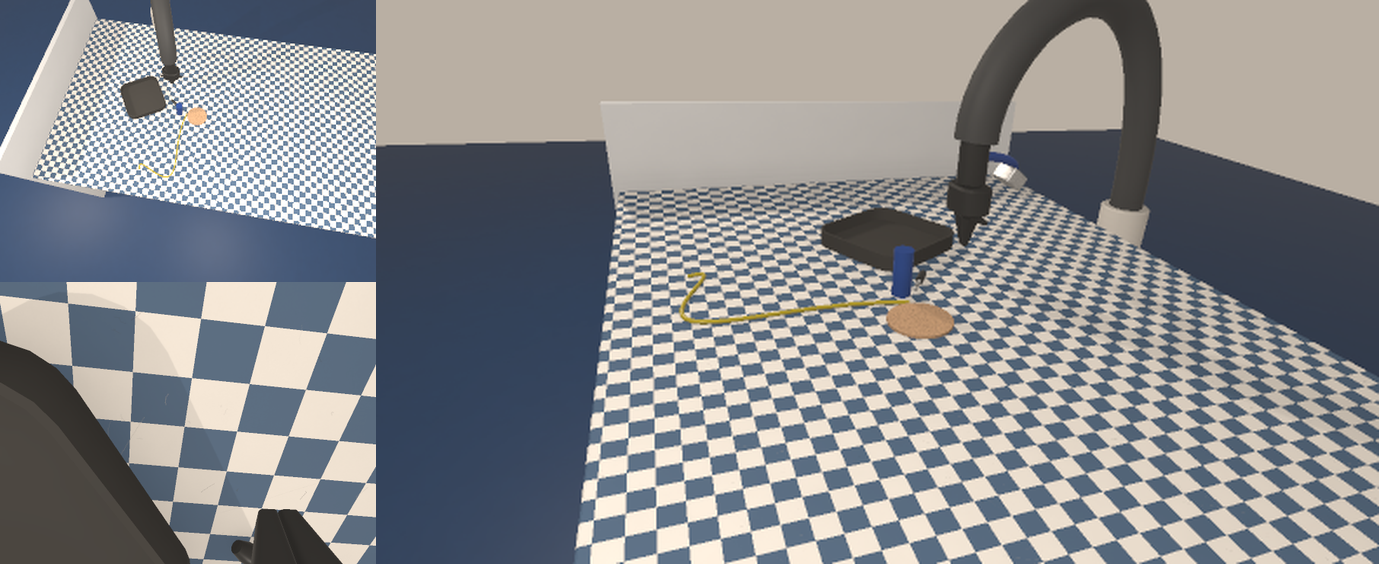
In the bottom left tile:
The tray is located 5 inches from the end effector's fingertips.
